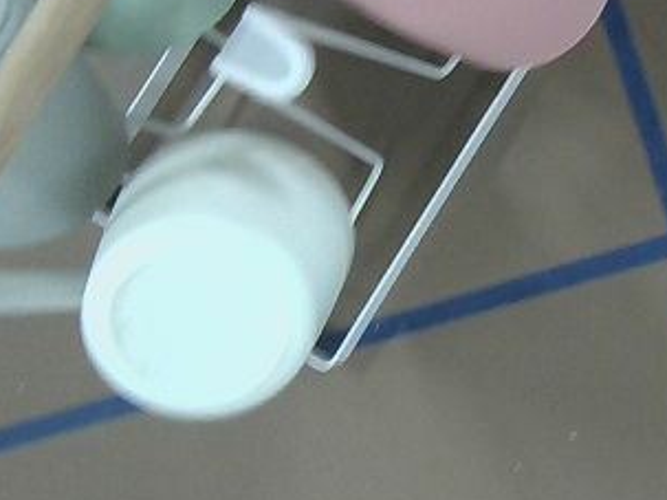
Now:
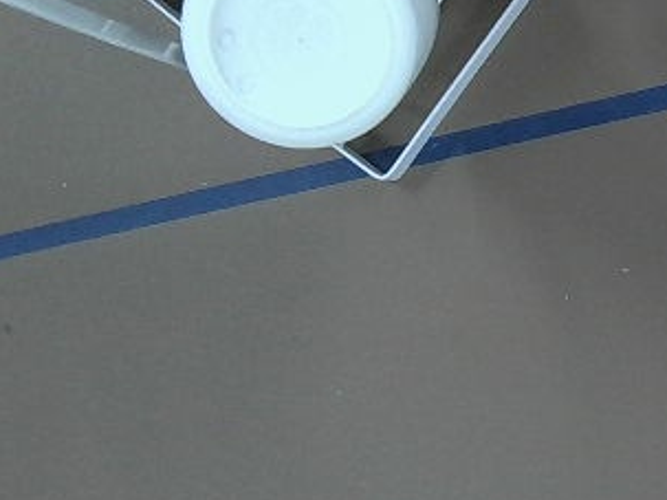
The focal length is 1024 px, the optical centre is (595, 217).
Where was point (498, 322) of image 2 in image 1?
[449, 497]
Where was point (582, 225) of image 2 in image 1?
[523, 397]
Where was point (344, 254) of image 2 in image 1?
[296, 439]
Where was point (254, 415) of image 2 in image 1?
out of view
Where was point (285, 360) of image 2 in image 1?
out of view
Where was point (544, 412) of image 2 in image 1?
out of view
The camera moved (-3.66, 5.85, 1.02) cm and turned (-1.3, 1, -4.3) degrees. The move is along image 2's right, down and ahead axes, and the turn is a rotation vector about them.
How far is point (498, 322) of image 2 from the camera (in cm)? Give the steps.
In image 1: (449, 497)
Lens distortion: small
Without the rotation = (449, 497) rotated by (1.3, -1, 4.3) degrees = (412, 461)
Shift in y = 461 - 322 = 139 px
Pixels from centre = 461 - 217 = 244 px
Depth = (focal length · move down - pixels from centre · move ahead) / shift = (1024 · 5.85 - 244 · 1.02) / 139 = (5990.4 - 248.88) / 139 = 5741.52 / 139 = 41.3 cm
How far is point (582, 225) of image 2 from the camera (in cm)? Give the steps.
In image 1: (523, 397)
Lens distortion: small
Without the rotation = (523, 397) rotated by (1.3, -1, 4.3) degrees = (493, 367)
Shift in y = 367 - 225 = 142 px
Pixels from centre = 367 - 217 = 150 px
Depth = (focal length · move down - pixels from centre · move ahead) / shift = (1024 · 5.85 - 150 · 1.02) / 142 = (5990.4 - 153) / 142 = 5837.4 / 142 = 41.1 cm
